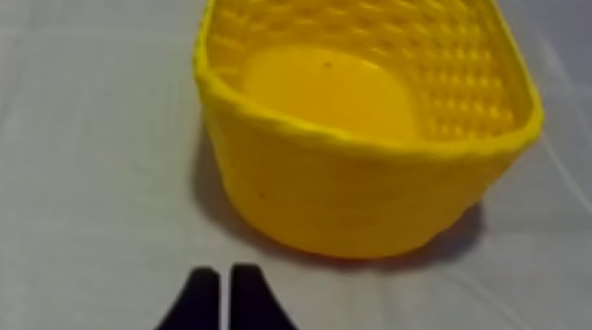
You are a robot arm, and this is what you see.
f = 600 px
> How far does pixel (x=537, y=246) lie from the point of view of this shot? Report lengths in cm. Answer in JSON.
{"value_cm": 35.6}
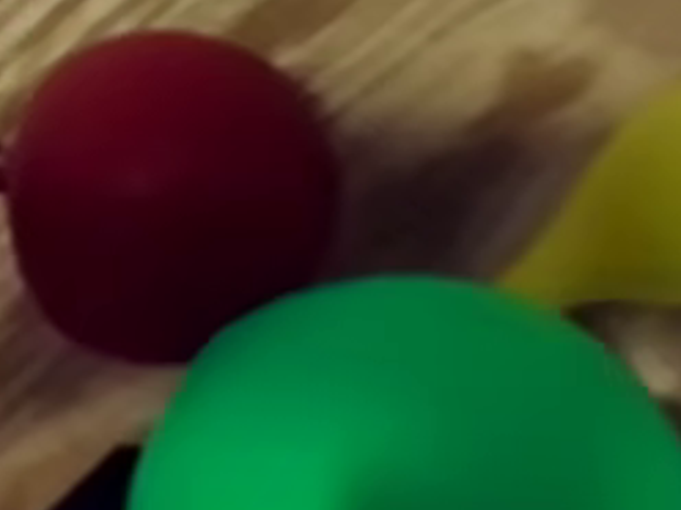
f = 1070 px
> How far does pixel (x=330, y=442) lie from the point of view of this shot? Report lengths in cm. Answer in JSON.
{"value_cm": 10.0}
